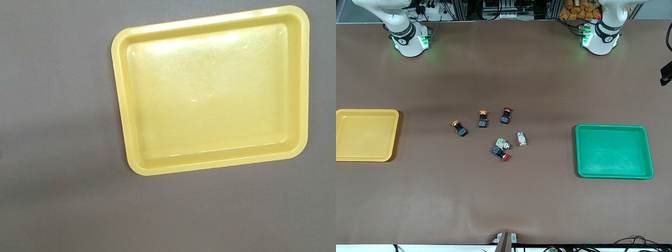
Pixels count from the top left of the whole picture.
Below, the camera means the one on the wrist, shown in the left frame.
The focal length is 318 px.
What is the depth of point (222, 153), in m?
0.60
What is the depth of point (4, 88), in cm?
58.2
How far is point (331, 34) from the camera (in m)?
0.55
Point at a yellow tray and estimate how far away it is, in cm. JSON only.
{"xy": [213, 90], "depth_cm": 57.6}
